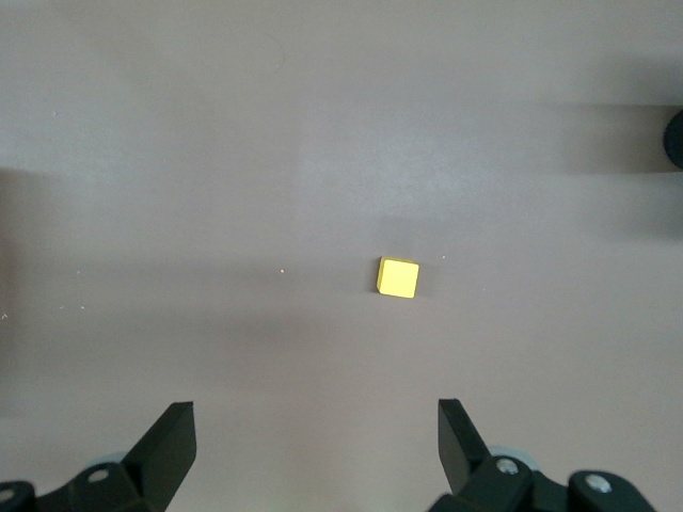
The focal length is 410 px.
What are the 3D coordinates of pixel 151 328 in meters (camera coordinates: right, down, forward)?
(-0.304, 0.111, 0.647)

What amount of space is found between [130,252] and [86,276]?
81 millimetres

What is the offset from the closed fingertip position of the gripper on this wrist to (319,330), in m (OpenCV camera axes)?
(-0.028, 0.054, 0.483)

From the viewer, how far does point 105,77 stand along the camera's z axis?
601 mm

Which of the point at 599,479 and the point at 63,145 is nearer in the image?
the point at 599,479

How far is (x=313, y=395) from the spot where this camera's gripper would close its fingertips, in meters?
0.52

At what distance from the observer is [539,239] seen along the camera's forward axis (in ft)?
2.06

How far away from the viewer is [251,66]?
0.60 m

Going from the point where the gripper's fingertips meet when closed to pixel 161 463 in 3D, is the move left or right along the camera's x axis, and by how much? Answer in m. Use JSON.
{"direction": "left", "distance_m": 0.044}

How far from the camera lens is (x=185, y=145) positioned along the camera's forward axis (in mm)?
613

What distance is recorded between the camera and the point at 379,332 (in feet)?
2.12

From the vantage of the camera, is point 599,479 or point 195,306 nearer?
point 599,479

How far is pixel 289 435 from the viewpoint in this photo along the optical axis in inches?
26.28

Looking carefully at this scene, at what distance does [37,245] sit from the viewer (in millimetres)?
631

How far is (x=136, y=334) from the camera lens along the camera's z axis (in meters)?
0.65

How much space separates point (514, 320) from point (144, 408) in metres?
0.61

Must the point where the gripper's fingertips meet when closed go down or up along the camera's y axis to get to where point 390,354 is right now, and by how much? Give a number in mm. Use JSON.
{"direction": "down", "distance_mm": 93}

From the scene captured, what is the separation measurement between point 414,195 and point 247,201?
0.828ft

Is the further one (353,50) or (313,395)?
(313,395)

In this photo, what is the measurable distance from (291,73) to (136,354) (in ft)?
1.63

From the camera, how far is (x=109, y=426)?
666mm

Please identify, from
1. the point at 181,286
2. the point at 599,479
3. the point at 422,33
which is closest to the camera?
the point at 599,479

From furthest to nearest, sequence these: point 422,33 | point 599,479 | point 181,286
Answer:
1. point 181,286
2. point 422,33
3. point 599,479

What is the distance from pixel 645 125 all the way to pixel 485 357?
1.388 feet

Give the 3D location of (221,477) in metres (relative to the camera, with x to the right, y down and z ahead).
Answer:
(-0.203, 0.363, 0.676)

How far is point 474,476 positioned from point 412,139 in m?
0.56

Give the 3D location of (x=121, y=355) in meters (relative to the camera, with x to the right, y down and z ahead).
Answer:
(-0.355, 0.156, 0.652)
